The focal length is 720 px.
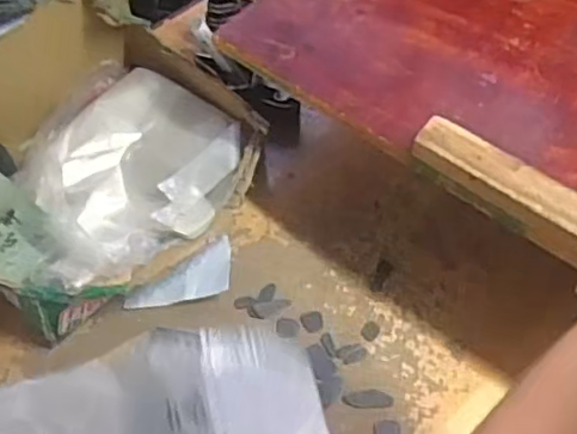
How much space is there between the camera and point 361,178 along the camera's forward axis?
0.764 metres

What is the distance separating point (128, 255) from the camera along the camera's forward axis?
64.1 cm

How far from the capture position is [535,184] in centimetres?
54.0

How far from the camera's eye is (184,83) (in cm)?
77.2

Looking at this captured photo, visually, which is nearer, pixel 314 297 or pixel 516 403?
pixel 516 403

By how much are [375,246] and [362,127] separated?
0.154 metres

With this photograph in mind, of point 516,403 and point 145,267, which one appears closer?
point 516,403

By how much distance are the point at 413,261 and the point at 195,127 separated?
26.5 cm

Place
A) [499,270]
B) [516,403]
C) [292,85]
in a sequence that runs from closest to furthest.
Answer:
[516,403] → [292,85] → [499,270]

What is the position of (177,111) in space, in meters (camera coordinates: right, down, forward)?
(-0.120, -0.113, 0.769)

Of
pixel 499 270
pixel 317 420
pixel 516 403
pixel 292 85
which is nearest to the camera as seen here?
pixel 516 403

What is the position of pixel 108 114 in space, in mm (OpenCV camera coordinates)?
(-194, -111, 765)

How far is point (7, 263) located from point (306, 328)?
0.286 metres

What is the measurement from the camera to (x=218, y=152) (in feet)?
2.351

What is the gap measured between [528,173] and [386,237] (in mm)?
205

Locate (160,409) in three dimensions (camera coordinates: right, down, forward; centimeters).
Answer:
(-7.4, 11.2, 41.6)

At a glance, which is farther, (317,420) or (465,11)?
(465,11)

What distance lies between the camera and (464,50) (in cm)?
64.6

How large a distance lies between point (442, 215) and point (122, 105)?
359 millimetres

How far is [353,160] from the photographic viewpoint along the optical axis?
0.777m

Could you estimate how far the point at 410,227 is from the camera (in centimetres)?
72.9

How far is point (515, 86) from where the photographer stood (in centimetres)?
62.2

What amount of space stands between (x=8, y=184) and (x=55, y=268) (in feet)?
0.407
